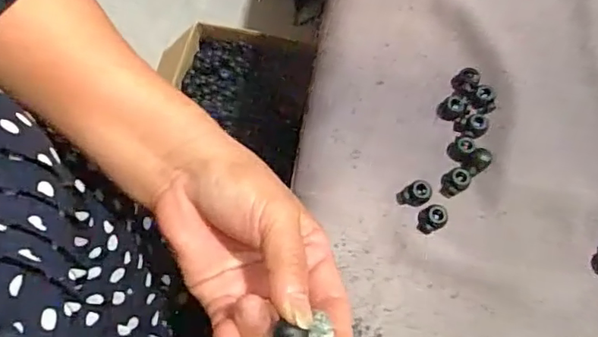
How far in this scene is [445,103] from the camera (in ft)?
1.270

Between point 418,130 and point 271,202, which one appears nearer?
point 271,202

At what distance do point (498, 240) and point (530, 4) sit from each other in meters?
0.195

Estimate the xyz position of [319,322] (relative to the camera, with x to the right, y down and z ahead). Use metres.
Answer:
(0.010, 0.071, 0.251)

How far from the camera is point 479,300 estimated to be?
0.338m

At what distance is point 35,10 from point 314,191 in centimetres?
19.4

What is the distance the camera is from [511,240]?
1.152ft

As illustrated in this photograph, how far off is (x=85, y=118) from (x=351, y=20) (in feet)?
0.694

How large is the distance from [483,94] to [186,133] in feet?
0.704

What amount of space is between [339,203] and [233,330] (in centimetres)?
12.6

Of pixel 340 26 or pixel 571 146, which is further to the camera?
pixel 340 26

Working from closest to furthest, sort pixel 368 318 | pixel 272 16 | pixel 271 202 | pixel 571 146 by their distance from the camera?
pixel 271 202
pixel 368 318
pixel 571 146
pixel 272 16

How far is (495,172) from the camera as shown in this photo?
1.208 ft

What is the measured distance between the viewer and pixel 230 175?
275 mm

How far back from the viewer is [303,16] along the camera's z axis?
3.057ft

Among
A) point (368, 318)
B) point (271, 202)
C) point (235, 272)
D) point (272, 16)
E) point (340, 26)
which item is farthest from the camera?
point (272, 16)

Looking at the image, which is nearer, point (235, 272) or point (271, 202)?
point (271, 202)

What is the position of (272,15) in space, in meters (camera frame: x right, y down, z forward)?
(-0.055, -0.314, 1.119)

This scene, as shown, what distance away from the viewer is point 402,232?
35.4 cm

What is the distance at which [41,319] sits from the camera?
0.222m

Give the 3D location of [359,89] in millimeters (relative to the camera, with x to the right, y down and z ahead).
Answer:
(43, -56, 390)

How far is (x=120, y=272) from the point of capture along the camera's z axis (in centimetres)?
31.7

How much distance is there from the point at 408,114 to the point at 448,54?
59mm
